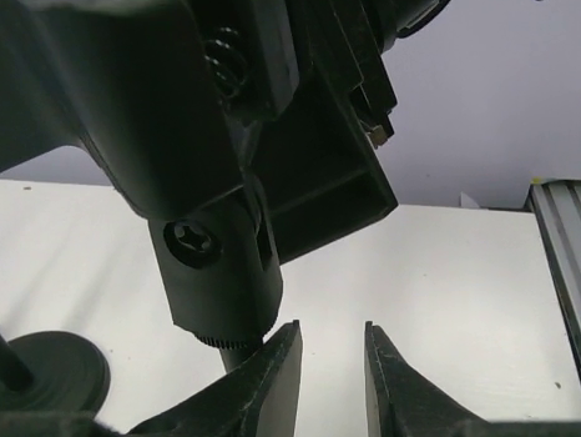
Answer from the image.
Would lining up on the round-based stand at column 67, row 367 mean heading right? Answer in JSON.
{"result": false}
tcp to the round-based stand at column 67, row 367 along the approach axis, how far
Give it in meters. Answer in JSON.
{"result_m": 0.103}
